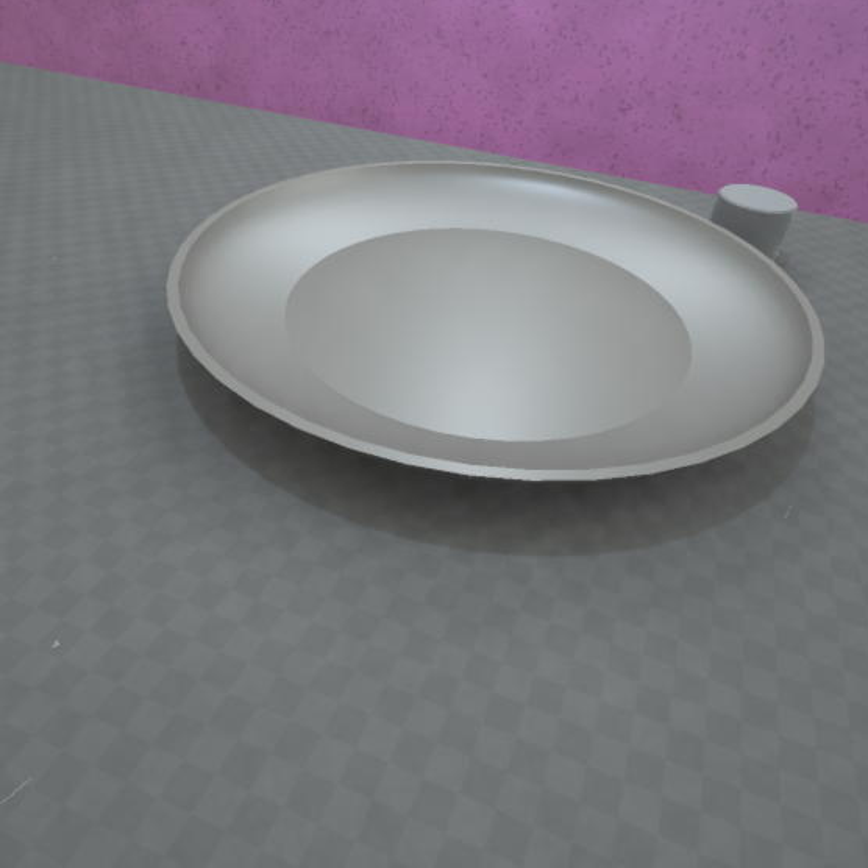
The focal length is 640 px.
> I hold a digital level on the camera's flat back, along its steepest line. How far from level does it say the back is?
50°
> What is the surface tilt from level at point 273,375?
26°
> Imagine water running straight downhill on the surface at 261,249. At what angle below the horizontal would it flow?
27°
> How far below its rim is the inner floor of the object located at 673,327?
2.3 centimetres
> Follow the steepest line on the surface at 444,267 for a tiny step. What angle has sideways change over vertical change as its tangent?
90°
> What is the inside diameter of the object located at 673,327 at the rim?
26.0 centimetres
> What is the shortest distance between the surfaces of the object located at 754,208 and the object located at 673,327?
2.1 centimetres
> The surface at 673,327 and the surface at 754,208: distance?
10.1 centimetres
